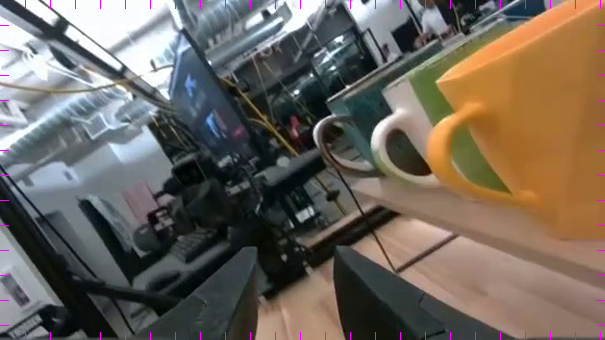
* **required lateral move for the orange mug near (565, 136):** right
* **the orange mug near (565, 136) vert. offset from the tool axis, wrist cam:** up: 0.023 m
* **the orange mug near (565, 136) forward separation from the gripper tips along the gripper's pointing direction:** 0.062 m
